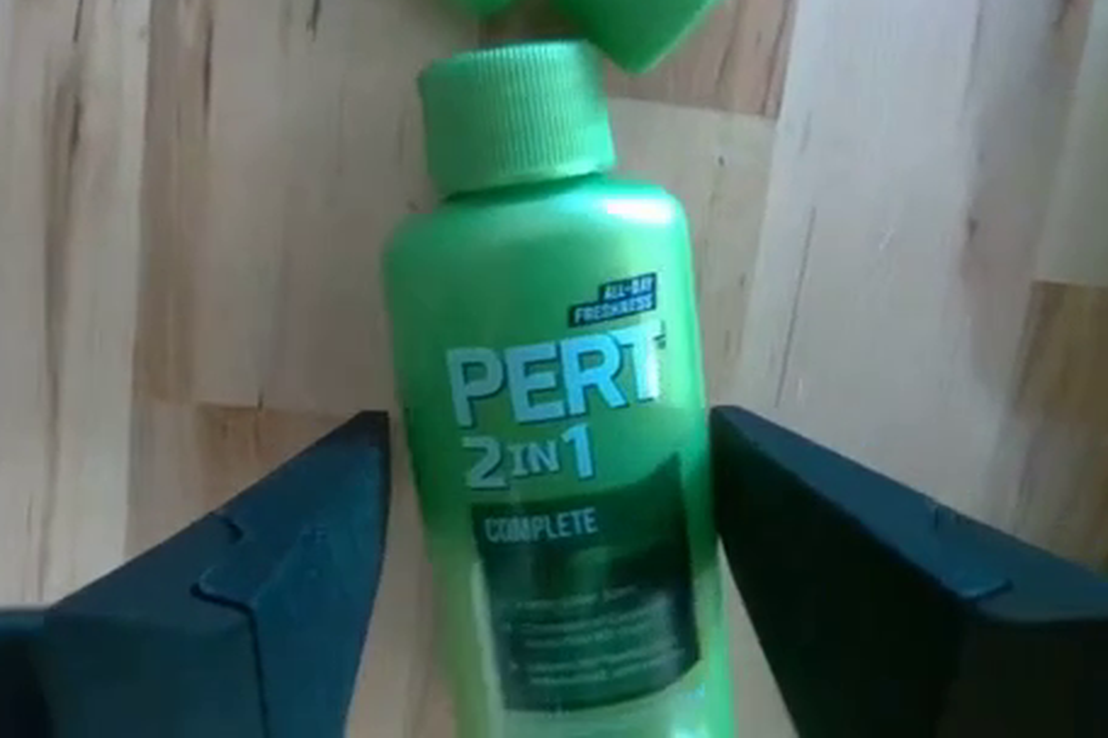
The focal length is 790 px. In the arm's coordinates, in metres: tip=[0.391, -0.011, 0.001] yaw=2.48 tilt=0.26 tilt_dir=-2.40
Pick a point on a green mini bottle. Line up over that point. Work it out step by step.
Green mini bottle: pixel (543, 435)
Spot straight below the gripper: (563, 432)
Error right in the image ≈ -0.006 m
Error up in the image ≈ 0.007 m
Image right, in the arm's axes = (cos(yaw), sin(yaw)) = (cos(2.48), sin(2.48)) = (-0.789, 0.614)
Image up, in the arm's axes = (-sin(yaw), cos(yaw)) = (-0.614, -0.789)
Move = error right · image right + error up · image up = -0.006 · (-0.789, 0.614) + 0.007 · (-0.614, -0.789) = (0.000, -0.009) m
Target = tip + move = (0.391, -0.011) + (0.000, -0.009) = (0.391, -0.020) m
Length of the move = √(0.000² + (-0.009)²) = 0.009 m
Already lined up (within 0.02 m)? 0.009 < 0.02, so yes
